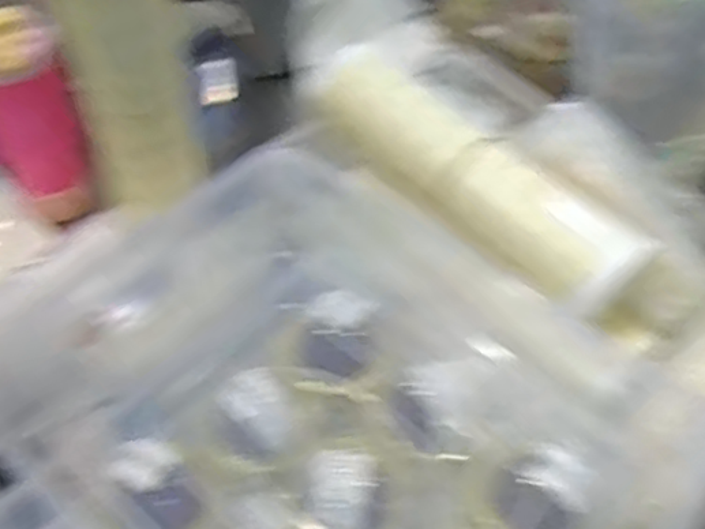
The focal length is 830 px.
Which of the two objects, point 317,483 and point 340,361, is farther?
point 340,361

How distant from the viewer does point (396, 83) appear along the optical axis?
74.6 cm

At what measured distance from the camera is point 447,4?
1168 mm

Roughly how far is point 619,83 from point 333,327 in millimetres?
592

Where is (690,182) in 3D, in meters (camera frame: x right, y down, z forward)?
(0.357, -0.087, 0.894)

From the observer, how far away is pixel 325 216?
617 millimetres

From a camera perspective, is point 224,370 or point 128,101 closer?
point 224,370

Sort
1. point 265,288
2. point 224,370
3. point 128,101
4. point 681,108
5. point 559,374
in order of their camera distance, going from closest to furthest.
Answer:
point 224,370, point 265,288, point 559,374, point 128,101, point 681,108

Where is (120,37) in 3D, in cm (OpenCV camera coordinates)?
(-20.0, -19.6, 70.6)

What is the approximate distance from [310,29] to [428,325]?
619 mm

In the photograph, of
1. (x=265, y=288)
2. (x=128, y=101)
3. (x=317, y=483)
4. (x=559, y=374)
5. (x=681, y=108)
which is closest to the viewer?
(x=317, y=483)

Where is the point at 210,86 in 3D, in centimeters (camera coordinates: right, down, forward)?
(-17.1, -21.4, 98.9)

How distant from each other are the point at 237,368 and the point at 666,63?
682 mm

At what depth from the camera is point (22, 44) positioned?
759 mm

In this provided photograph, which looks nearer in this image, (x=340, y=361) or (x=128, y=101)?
(x=340, y=361)

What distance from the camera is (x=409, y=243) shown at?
620mm

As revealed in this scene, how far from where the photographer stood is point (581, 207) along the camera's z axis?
726 mm

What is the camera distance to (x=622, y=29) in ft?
3.143

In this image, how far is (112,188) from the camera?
2.743ft

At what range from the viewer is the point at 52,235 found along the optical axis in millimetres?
879

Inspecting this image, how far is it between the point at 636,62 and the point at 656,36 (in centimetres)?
3.6

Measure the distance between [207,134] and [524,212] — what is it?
20.37 inches

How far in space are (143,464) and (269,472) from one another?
88 mm
